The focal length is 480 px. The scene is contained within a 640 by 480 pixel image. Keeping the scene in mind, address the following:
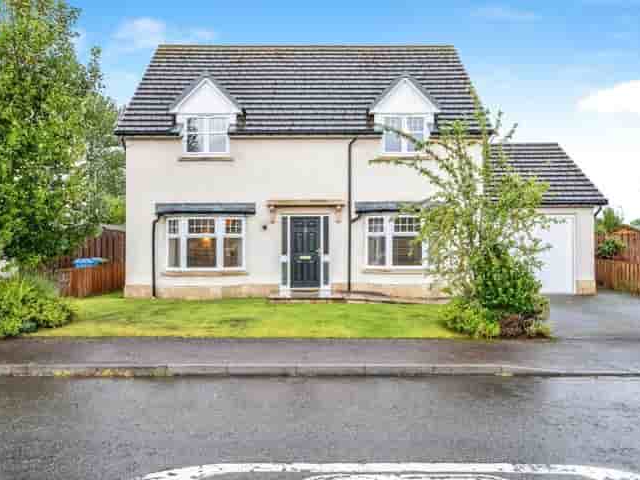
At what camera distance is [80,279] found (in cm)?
1653

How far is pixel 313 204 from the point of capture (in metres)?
16.4

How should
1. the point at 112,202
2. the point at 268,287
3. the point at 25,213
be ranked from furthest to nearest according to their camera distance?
the point at 112,202, the point at 268,287, the point at 25,213

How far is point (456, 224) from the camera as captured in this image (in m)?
10.6

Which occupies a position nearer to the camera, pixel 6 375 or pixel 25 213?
pixel 6 375

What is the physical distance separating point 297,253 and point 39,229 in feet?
26.6

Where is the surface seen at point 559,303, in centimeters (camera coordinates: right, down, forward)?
(775, 206, 1565)

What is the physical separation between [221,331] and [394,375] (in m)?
4.32

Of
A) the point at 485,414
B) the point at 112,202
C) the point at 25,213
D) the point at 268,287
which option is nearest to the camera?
the point at 485,414

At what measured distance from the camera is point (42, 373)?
7.63 metres

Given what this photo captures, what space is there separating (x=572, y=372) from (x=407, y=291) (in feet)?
29.0

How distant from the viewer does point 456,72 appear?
1891 cm

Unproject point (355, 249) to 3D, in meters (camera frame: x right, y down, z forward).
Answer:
(1.23, 0.33, 16.71)

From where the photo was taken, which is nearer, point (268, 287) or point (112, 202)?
point (268, 287)

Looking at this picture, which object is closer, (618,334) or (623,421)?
(623,421)

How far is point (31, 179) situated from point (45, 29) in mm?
3530

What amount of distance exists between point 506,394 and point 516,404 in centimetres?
46

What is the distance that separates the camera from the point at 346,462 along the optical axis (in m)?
4.34

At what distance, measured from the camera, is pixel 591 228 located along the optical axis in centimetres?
1829

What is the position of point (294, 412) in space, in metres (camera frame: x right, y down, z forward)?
(-0.30, 2.06, 5.76)

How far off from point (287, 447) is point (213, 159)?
13.2 metres

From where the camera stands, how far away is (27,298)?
10606mm

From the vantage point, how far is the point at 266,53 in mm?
19694
